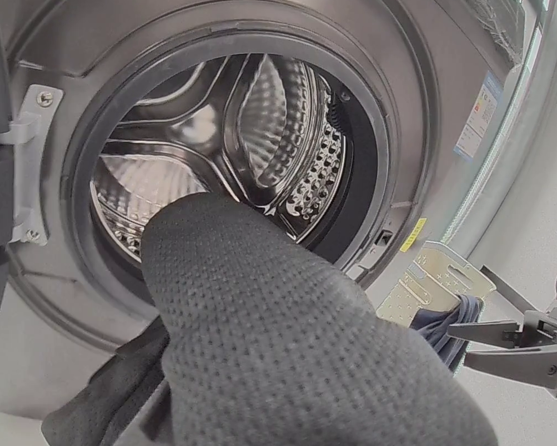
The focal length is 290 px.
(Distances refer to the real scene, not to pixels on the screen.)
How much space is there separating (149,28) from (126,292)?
0.234 m

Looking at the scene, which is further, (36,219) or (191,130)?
(191,130)

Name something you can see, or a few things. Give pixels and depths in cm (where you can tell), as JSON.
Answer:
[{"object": "basket", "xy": [434, 278]}, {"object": "black garment", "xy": [301, 378]}, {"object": "drum", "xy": [217, 141], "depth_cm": 49.5}]

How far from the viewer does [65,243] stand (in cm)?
20.0

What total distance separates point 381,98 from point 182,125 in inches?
13.08

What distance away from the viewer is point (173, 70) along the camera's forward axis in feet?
0.536

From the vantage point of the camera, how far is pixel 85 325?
0.258m

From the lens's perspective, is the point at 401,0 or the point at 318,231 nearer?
the point at 401,0

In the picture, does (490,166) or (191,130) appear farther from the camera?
(490,166)

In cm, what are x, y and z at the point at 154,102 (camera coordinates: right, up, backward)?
(-19.7, 19.4, -40.8)

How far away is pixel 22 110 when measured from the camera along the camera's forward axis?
0.133 m

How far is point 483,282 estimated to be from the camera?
2.827ft

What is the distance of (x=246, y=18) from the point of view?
6.58 inches

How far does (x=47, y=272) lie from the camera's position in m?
0.209

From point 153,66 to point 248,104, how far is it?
1.155ft

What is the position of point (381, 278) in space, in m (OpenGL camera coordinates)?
(0.151, -0.082, -0.417)

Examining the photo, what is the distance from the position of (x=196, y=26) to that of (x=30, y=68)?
11.6 cm

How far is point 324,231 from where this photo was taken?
391 millimetres
